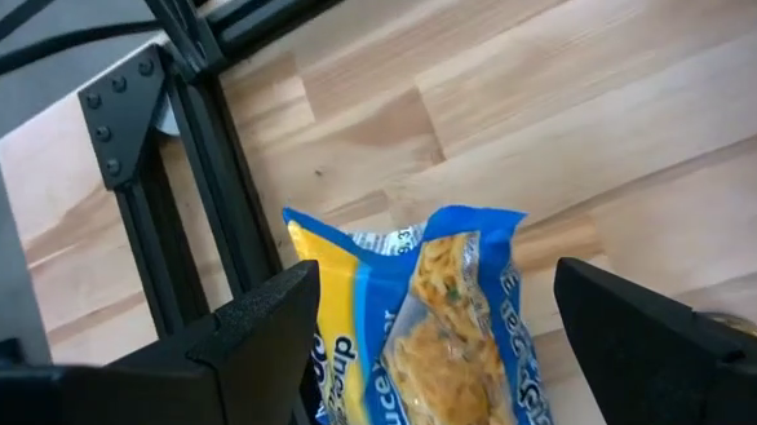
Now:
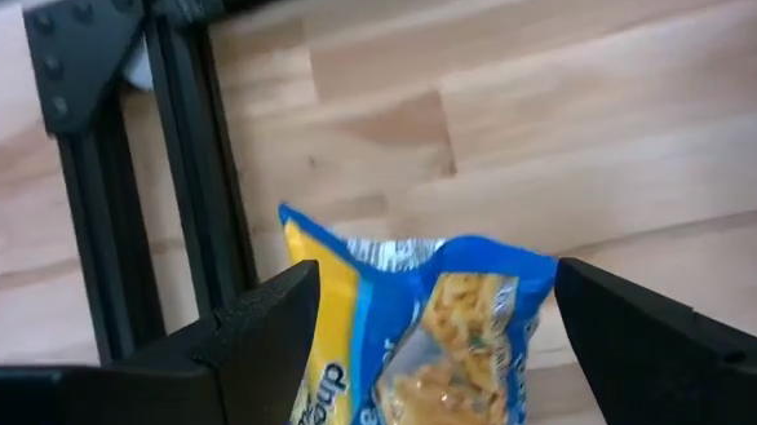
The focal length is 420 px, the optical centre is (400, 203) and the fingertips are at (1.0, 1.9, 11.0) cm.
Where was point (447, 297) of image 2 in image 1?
[427, 262]
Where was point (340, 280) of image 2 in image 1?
[341, 268]
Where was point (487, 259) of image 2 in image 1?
[460, 222]
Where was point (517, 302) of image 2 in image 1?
[482, 252]
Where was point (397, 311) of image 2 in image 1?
[396, 287]
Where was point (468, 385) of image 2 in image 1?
[455, 337]
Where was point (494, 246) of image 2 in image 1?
[466, 210]
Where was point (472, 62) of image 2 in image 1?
[443, 56]
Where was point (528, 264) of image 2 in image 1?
[494, 219]
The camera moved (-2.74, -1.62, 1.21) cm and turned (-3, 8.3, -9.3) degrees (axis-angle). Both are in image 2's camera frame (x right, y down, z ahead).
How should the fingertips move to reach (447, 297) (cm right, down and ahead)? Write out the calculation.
In image 1: (427, 262)
Lens distortion: small
Corrected for the turn = (427, 262) rotated by (3, -8.3, 9.3) degrees = (358, 239)
Parallax in x = 358 - 447 = -89 px
Pixels from centre = 358 - 400 = -42 px
Depth = (focal length * move right - pixels from centre * move ahead) / parallax = (420 * (-2.74) - (-42) * 1.21) / (-89) = (-1150.8 - (-50.82)) / (-89) = -1099.98 / (-89) = 12.4 cm
Right of the camera = (x - centre x) * depth / focal length = (447 - 400) * 12.4 / 420 = 1.4 cm
Down from the camera = (y - centre y) * depth / focal length = (297 - 203) * 12.4 / 420 = 2.8 cm
From the fingertips = (right, down, depth) - fingertips = (1.4, 2.8, 12.4) - (1.0, 1.9, 11.0) = (0.4, 0.9, 1.4) cm
Between the fingers? maybe
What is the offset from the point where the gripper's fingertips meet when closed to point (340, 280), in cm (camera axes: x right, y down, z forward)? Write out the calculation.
In image 1: (341, 268)
Lens distortion: small
Corrected for the turn = (341, 268) rotated by (3, -8.3, 9.3) degrees = (270, 232)
Parallax in x = 270 - 340 = -70 px
Pixels from centre = 270 - 400 = -130 px
Depth = (focal length * move right - pixels from centre * move ahead) / parallax = (420 * (-2.74) - (-130) * 1.21) / (-70) = (-1150.8 - (-157.3)) / (-70) = -993.5 / (-70) = 14.2 cm
Right of the camera = (x - centre x) * depth / focal length = (340 - 400) * 14.2 / 420 = -2.0 cm
Down from the camera = (y - centre y) * depth / focal length = (280 - 203) * 14.2 / 420 = 2.6 cm
From the fingertips = (right, down, depth) - fingertips = (-2.0, 2.6, 14.2) - (1.0, 1.9, 11.0) = (-3.0, 0.7, 3.2) cm
Between the fingers? no
